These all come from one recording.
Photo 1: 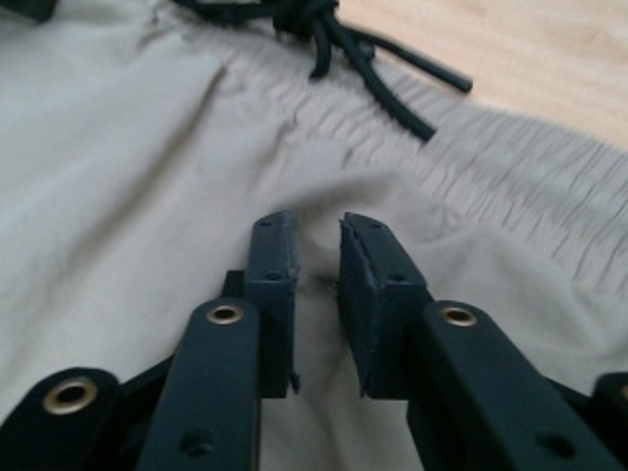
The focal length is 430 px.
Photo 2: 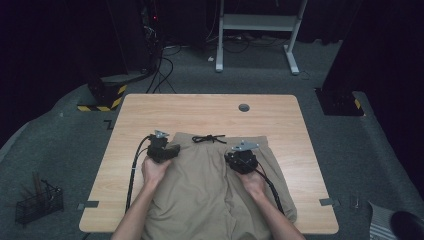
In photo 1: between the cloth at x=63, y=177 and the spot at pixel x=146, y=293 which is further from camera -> The cloth at x=63, y=177
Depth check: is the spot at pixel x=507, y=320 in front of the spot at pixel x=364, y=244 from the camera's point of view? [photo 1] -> No
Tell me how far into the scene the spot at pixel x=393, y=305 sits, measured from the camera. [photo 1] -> 7.6 cm
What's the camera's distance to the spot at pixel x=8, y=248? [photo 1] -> 11.5 cm
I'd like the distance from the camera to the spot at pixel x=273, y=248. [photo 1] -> 8.9 cm
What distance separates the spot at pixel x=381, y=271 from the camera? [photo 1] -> 7.9 cm
